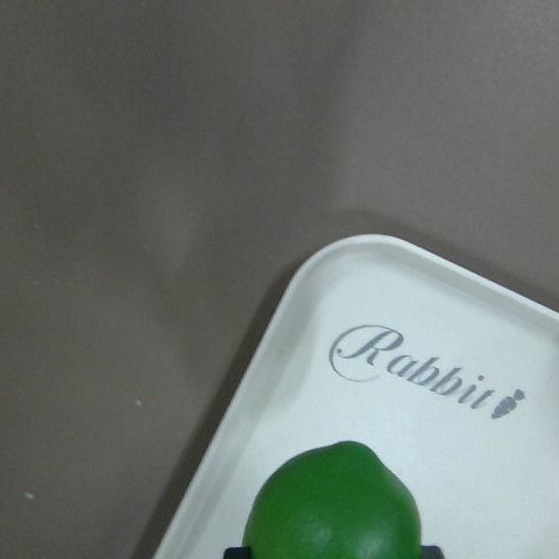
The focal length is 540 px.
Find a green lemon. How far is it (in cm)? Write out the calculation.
Location: (333, 503)
Endpoints: (255, 500), (414, 500)
Apparent size = 414 - 255 = 159 px
Physical size: about 4.6 cm
Distance from the camera = focal length * physical size / apparent size = 540 * 4.6 / 159 = 15.6 cm
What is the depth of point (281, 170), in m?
0.215
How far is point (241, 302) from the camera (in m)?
0.224
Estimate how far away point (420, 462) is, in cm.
24.1
